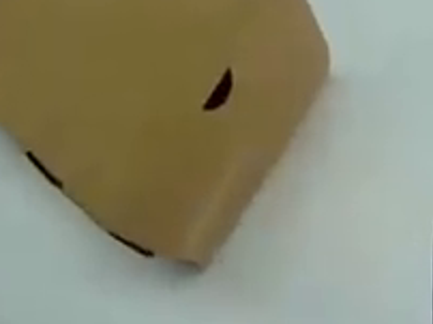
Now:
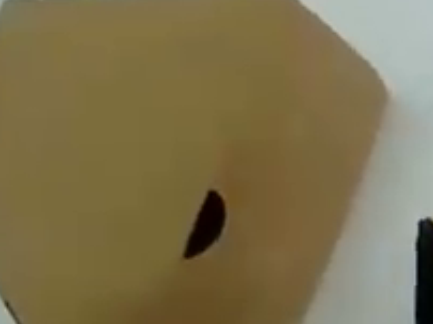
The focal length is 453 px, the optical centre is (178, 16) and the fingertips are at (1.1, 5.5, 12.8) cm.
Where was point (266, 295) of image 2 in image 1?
[230, 177]
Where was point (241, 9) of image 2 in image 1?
out of view
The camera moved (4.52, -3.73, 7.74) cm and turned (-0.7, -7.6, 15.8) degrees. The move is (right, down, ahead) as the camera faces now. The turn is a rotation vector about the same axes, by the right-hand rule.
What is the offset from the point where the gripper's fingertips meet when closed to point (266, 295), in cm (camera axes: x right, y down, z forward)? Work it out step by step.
Same point in image 1: (230, 177)
Lens distortion: too large to triangulate
Estimated depth ≈ 13.6 cm
Right of the camera ≈ 3.1 cm
Down from the camera ≈ 9.8 cm
From the fingertips = (right, down, depth) − fingertips = (3.1, 9.8, 13.6) − (1.1, 5.5, 12.8) = (2.0, 4.3, 0.8) cm
Is that point where the fingertips would close? no
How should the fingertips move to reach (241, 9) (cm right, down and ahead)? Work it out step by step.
Same point in image 1: out of view, so can't triangulate
Estimated depth ≈ 15.6 cm
Right of the camera = (x − centre x) × depth / focal length = (241 − 178) × 15.6 / 453 = 2.2 cm
Down from the camera = (y − centre y) × depth / focal length = (9 − 16) × 15.6 / 453 = -0.2 cm
From the fingertips = (right, down, depth) − fingertips = (2.2, -0.2, 15.6) − (1.1, 5.5, 12.8) = (1.1, -5.7, 2.8) cm
Is that point where the fingertips would close? no
